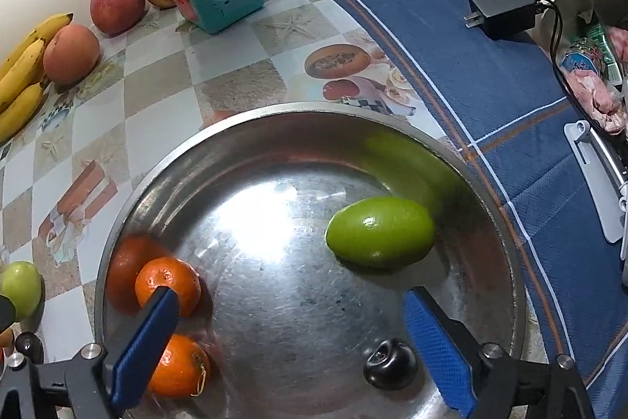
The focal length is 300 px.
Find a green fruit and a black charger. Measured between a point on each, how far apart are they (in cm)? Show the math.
Green fruit: pixel (380, 232), depth ≈ 13.6 cm
Black charger: pixel (503, 9), depth ≈ 17.7 cm
Difference across the image ≈ 25.6 cm
Depth difference = 17.7 − 13.6 = 4.1 cm
Straight-line distance = √(difference across the image² + depth difference²) = √(25.6² + 4.1²) = 25.9 cm
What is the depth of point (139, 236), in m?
0.161
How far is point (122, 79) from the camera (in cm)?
24.2
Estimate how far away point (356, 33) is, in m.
0.221
